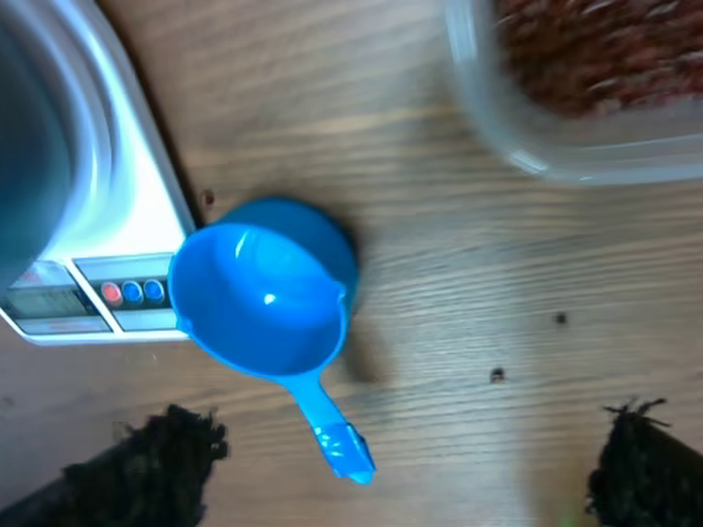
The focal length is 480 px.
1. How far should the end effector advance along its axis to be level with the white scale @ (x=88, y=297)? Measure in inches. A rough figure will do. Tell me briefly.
About 7 inches.
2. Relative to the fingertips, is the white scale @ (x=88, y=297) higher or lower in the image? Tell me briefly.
The white scale @ (x=88, y=297) is higher in the image.
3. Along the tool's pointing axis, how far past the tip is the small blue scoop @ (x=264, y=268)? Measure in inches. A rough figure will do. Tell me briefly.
Around 7 inches to go.
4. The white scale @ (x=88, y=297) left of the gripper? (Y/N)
Y
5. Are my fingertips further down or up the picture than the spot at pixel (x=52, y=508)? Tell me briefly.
The fingertips are further up in the picture.
